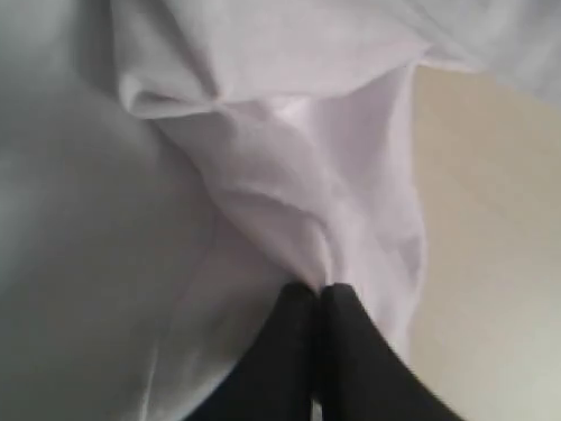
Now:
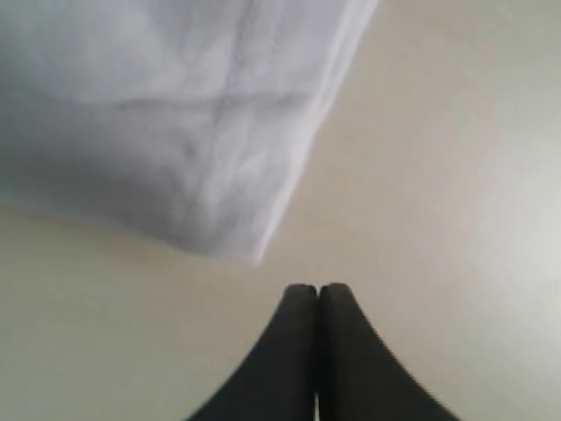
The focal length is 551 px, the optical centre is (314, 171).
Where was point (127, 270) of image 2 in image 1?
hidden
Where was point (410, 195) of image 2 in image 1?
[472, 317]
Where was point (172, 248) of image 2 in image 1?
hidden
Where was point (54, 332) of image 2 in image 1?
hidden
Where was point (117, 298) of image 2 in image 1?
hidden
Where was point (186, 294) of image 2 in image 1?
hidden
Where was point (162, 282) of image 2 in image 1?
hidden
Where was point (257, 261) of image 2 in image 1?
hidden
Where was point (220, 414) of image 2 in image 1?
on the gripper
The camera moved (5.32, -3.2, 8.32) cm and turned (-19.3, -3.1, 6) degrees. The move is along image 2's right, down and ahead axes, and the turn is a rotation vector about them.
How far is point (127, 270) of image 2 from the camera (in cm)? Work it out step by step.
Match in image 1: hidden, so can't triangulate
Depth by eye ≈ 13.5 cm
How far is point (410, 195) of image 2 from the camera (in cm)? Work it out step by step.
Match in image 1: (472, 317)
Lens distortion: small
With the camera's turn undone = (472, 317) rotated by (19.3, 3.1, -6) degrees = (505, 111)
Shift in x = 505 − 410 = 95 px
Pixels from centre = 505 − 314 = 191 px
Depth = (focal length × move right − pixels from centre × move ahead) / shift = (551 × 5.32 − 191 × 8.32) / 95 = (2931.32 − 1589.12) / 95 = 1342.2 / 95 = 14.1 cm
